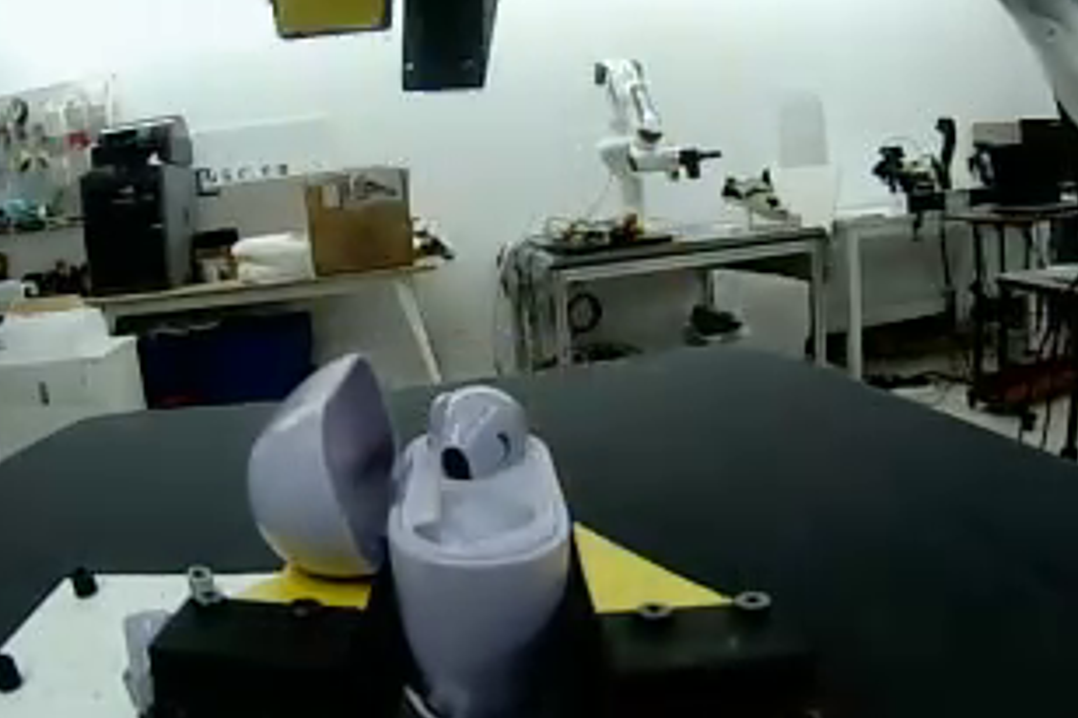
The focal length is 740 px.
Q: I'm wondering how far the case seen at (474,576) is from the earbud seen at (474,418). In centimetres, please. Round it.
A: I get 3 cm.
